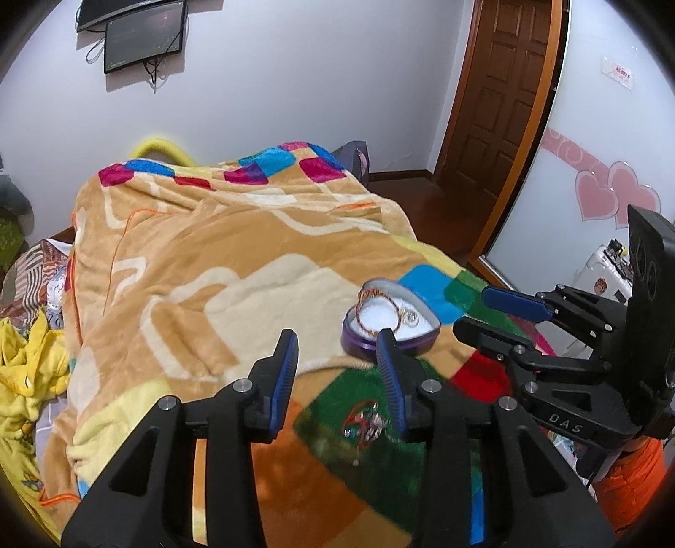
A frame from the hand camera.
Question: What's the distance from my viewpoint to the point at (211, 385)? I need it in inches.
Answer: about 7.5 in

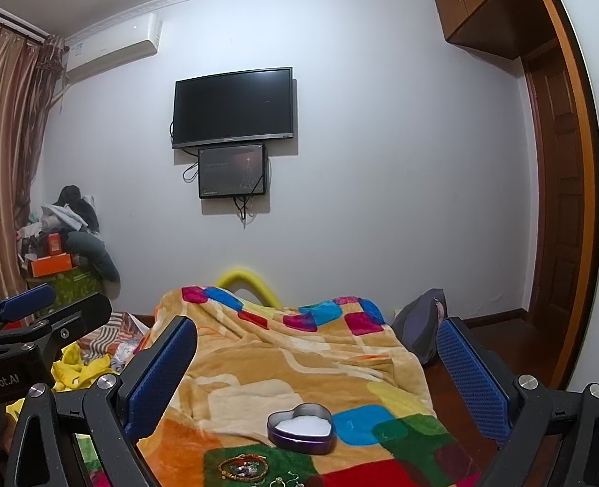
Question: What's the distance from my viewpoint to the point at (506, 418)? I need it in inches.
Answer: about 2.4 in

